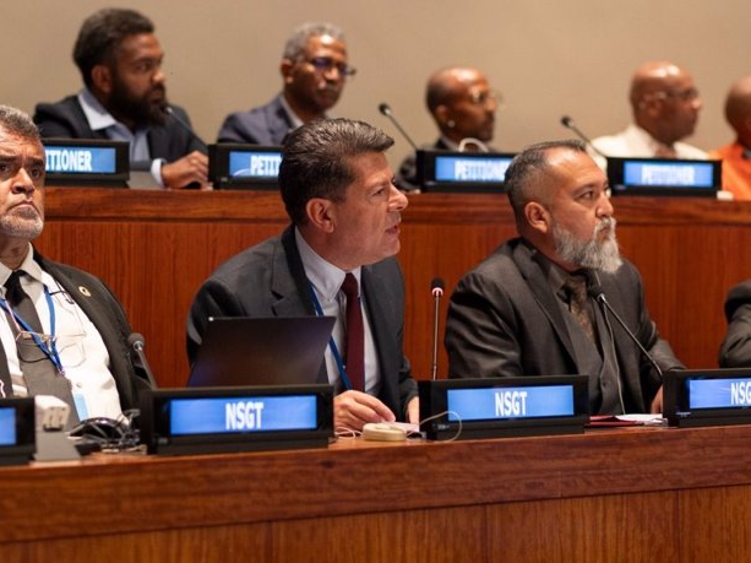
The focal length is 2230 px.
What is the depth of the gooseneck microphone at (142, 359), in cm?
396.8
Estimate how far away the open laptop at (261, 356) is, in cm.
365.1
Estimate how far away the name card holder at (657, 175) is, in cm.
675.5
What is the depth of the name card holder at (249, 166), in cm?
606.5
